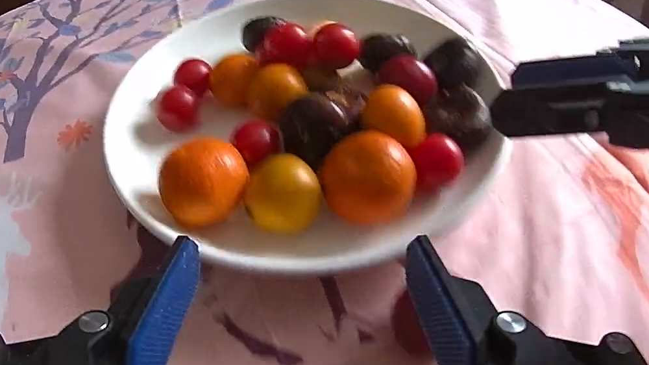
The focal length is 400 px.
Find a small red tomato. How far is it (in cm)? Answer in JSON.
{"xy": [438, 160], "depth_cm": 19.6}
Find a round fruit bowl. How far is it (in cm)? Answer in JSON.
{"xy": [139, 143], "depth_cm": 23.5}
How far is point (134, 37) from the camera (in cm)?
39.0
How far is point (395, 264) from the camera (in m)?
0.192
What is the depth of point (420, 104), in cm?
23.5
